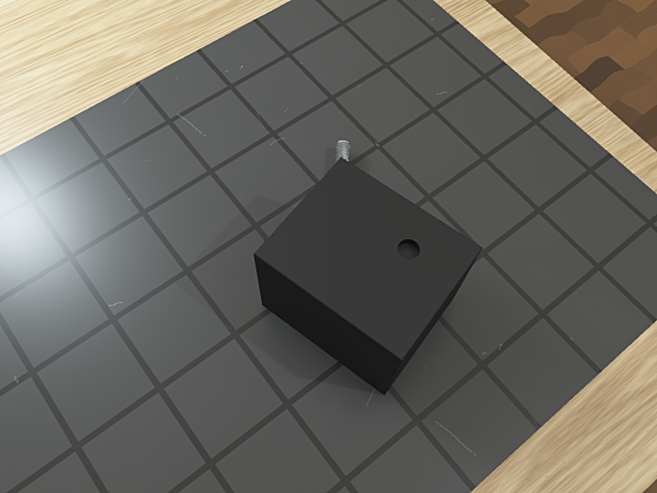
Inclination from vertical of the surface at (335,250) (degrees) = 90°
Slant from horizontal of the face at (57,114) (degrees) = 0°
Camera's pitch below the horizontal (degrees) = 64°
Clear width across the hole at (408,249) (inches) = 0.5 in
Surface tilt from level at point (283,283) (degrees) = 90°
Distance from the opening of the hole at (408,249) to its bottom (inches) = 0.2 in
